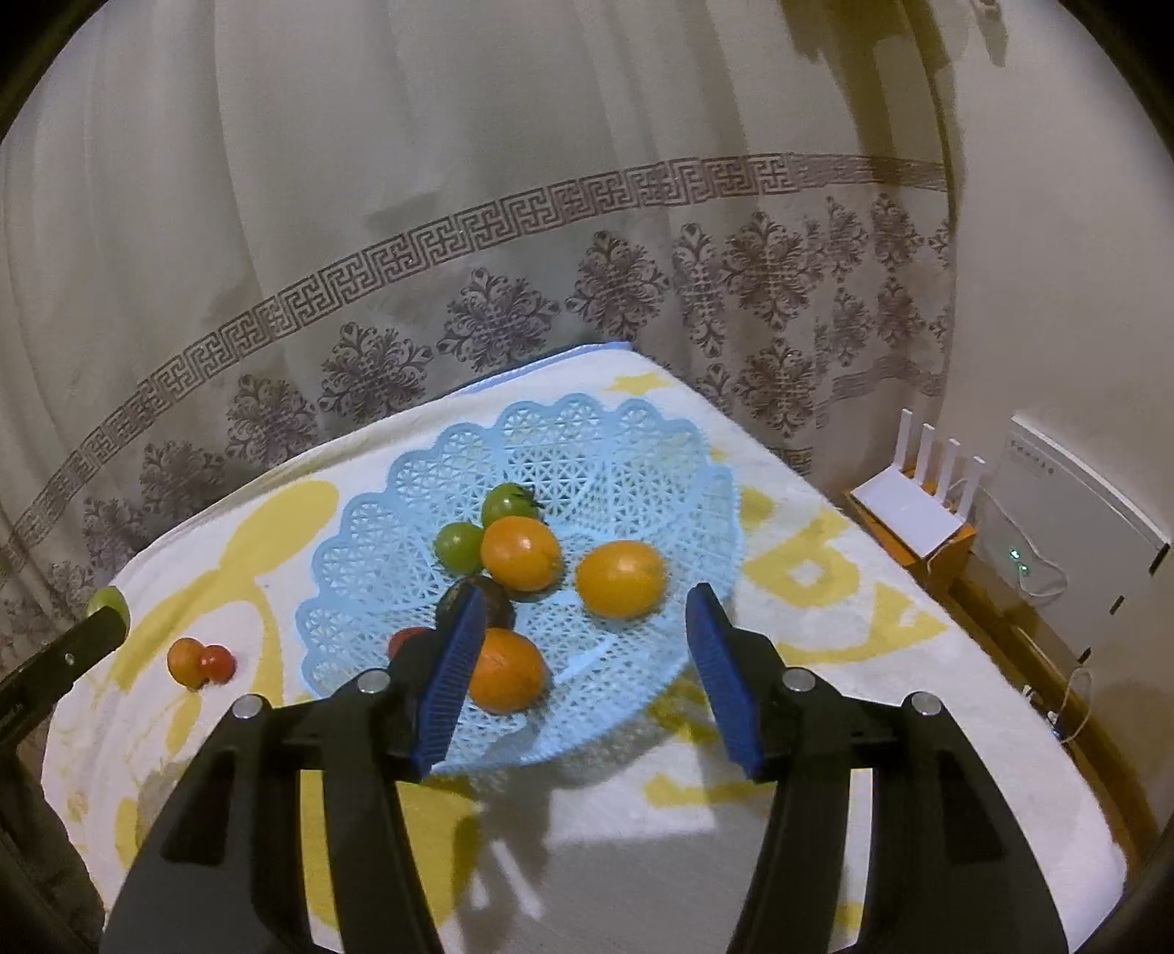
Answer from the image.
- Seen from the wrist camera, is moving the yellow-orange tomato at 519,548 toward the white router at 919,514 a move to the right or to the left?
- right
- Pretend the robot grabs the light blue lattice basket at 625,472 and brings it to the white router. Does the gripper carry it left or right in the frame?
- right
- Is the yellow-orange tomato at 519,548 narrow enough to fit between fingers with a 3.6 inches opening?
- yes
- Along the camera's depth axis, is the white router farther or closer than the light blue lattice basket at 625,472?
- farther
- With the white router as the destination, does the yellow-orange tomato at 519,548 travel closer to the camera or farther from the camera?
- farther
